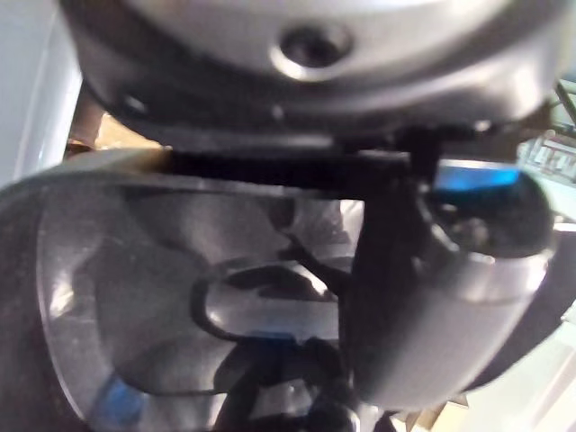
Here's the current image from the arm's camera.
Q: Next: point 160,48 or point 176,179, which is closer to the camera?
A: point 160,48
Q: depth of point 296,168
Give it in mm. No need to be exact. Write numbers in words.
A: seventy-one millimetres
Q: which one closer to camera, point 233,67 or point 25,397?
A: point 233,67
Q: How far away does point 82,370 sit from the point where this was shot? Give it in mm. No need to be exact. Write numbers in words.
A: one hundred sixty-six millimetres
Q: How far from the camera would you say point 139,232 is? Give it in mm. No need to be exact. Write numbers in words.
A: one hundred thirty-eight millimetres
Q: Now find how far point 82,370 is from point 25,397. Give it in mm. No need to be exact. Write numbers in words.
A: twenty-eight millimetres
